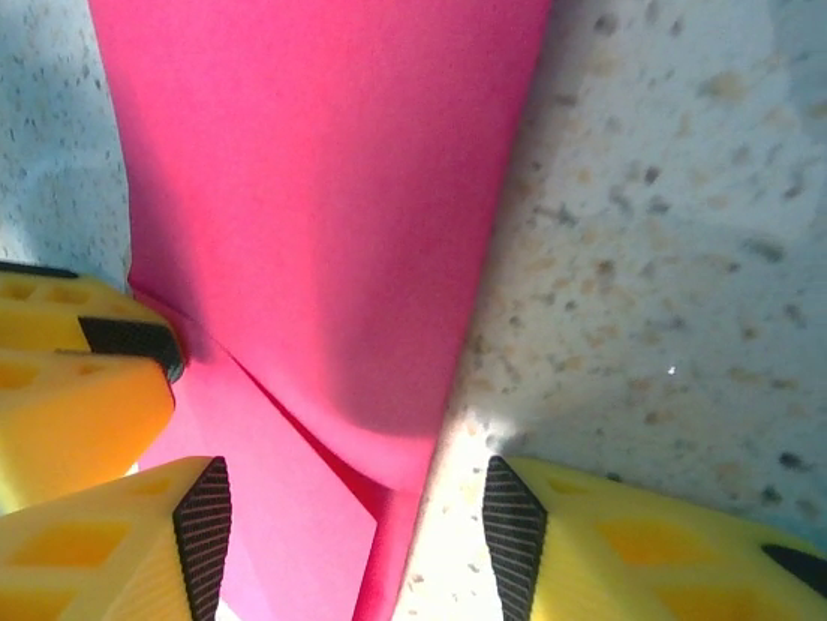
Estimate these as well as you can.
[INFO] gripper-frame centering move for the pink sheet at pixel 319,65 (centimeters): left by 1, up by 6
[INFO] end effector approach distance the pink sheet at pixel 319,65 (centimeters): 3
